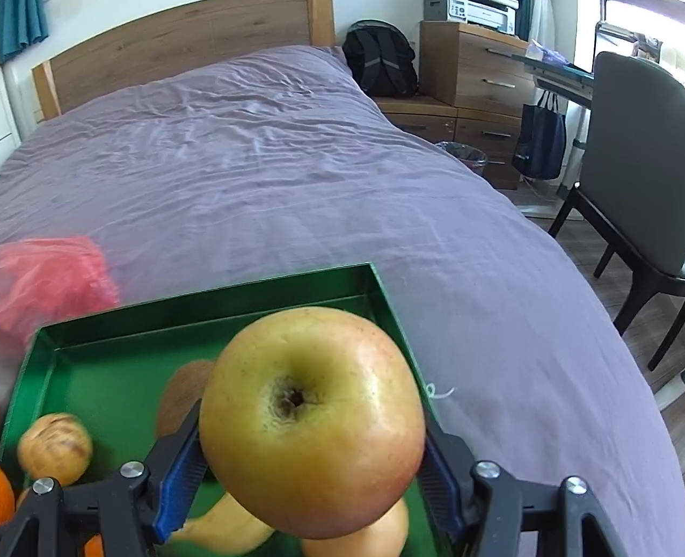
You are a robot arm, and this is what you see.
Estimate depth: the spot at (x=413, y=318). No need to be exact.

roughly 24 centimeters

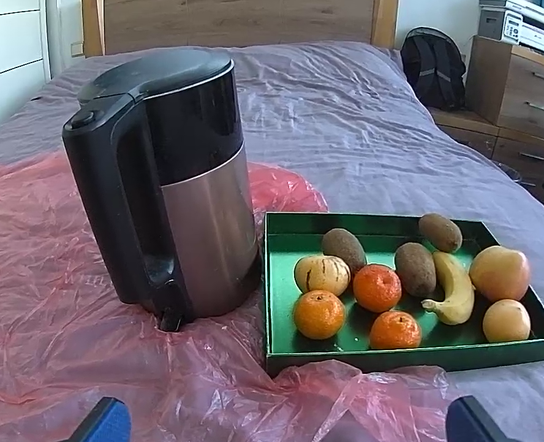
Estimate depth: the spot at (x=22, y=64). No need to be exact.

roughly 149 centimeters

